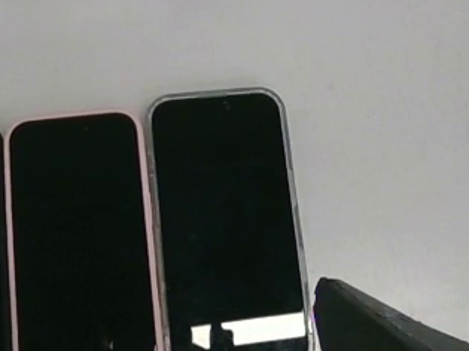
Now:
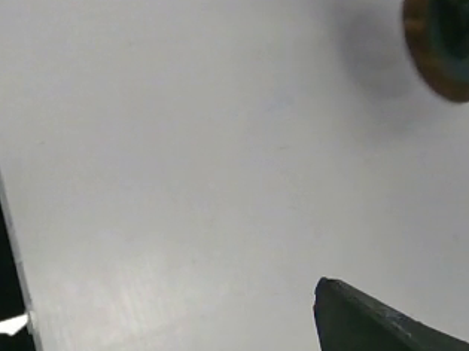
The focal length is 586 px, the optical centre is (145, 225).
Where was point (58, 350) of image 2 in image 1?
hidden
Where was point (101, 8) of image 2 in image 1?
out of view
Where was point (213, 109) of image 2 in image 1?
out of view
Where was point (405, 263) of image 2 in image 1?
out of view
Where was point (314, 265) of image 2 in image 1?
out of view
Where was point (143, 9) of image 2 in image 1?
out of view
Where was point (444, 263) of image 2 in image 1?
out of view
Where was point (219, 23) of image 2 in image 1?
out of view
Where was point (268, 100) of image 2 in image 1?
out of view
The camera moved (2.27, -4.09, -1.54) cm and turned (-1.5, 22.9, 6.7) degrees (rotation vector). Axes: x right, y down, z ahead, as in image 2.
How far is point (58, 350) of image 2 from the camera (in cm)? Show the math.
Match in image 1: hidden, so can't triangulate
Depth by eye ≈ 33.2 cm
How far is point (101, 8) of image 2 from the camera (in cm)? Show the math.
Match in image 1: out of view, so can't triangulate
Depth by eye ≈ 38.4 cm
